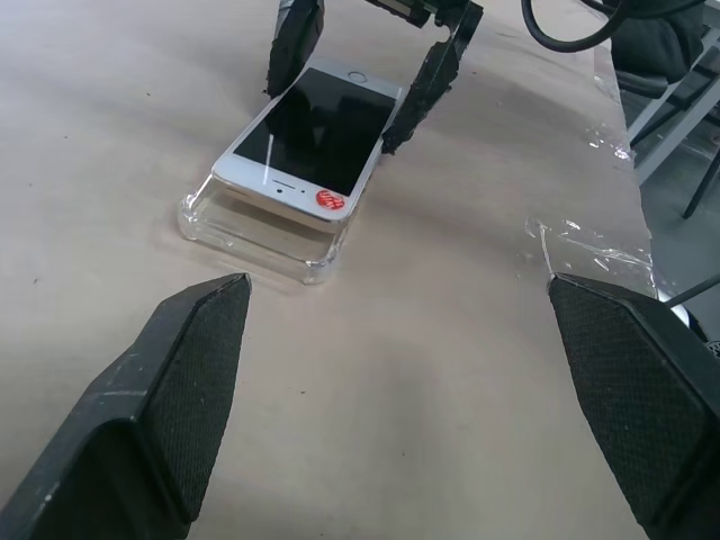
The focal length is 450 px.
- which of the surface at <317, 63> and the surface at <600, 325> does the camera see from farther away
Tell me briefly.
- Probably the surface at <317, 63>.
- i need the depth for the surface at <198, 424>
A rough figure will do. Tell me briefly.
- Close to 3 inches.
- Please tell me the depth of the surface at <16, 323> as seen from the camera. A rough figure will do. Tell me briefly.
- 5 inches, roughly.
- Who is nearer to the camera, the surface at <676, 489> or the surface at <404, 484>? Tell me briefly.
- That's the surface at <676, 489>.
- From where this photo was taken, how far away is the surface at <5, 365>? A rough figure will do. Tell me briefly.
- 4 inches, roughly.
